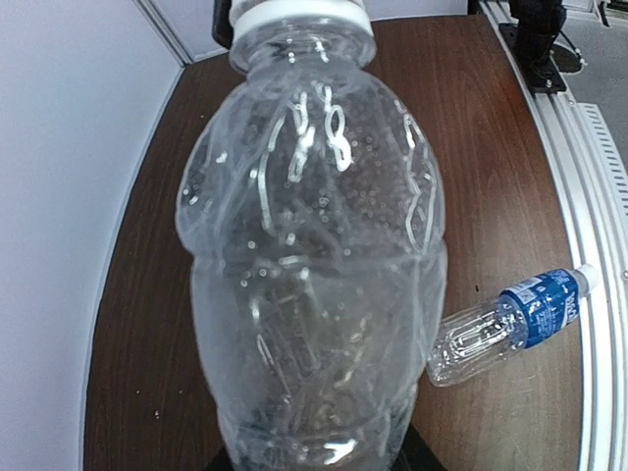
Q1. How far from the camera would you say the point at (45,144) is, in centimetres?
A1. approx. 38.8 cm

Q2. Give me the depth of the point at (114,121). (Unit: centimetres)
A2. approx. 52.8 cm

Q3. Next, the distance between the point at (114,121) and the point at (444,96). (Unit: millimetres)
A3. approx. 600 mm

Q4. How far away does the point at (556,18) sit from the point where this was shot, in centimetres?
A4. approx. 31.5 cm

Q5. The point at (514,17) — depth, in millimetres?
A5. approx. 369 mm

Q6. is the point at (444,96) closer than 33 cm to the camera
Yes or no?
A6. no

